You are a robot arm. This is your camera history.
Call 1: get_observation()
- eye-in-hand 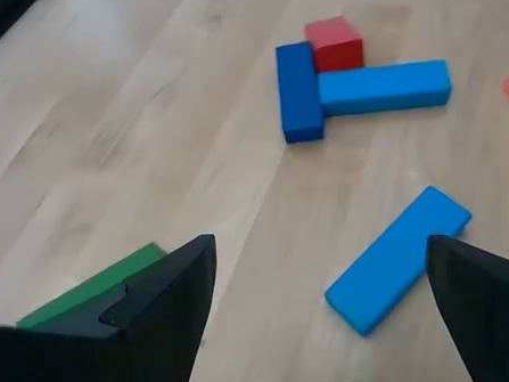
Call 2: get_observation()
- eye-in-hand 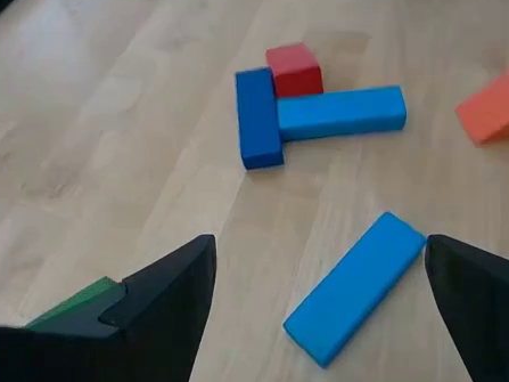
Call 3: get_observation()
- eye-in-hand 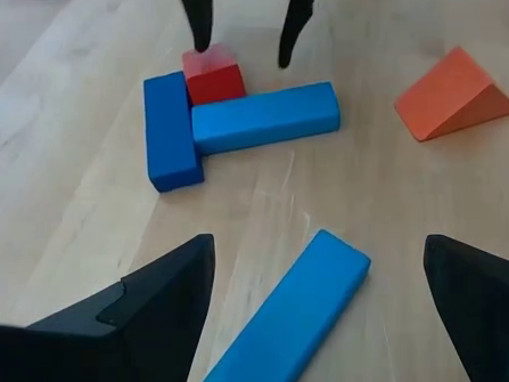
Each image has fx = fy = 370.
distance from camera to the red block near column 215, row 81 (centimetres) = 20
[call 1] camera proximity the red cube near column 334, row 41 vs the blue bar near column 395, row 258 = blue bar
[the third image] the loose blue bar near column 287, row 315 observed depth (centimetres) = 14
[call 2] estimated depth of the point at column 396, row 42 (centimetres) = 26
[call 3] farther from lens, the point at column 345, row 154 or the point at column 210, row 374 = point at column 345, row 154
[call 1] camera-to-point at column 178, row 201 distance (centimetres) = 22
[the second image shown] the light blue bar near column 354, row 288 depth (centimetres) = 16
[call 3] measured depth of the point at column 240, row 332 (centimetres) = 14
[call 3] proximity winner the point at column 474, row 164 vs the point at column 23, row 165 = point at column 474, row 164
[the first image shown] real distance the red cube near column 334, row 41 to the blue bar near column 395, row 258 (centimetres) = 14
